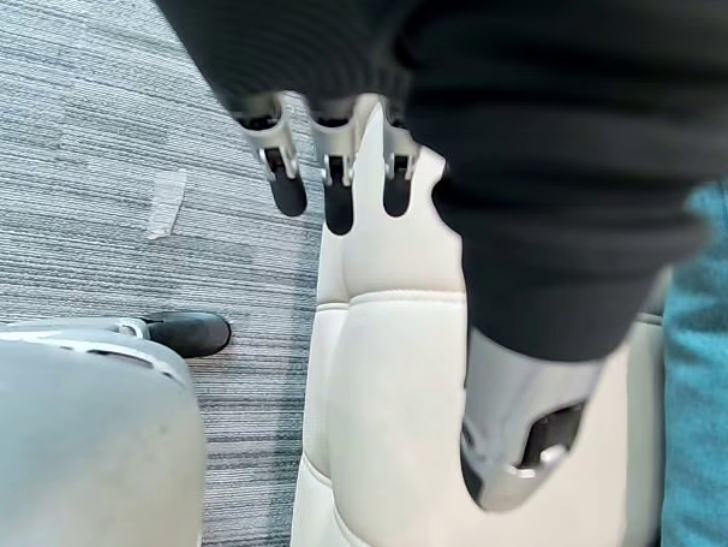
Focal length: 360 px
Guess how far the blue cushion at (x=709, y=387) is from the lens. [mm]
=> About 252 mm from the camera.
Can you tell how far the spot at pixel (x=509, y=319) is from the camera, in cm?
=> It's 6.2 cm away.
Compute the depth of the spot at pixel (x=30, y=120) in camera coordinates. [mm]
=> The camera is 544 mm from the spot at pixel (x=30, y=120).
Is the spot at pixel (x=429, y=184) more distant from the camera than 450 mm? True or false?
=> false
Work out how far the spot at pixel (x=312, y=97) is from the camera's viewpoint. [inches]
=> About 3.1 in from the camera.
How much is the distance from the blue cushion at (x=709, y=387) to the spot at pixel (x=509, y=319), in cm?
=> 30.4 cm or so.
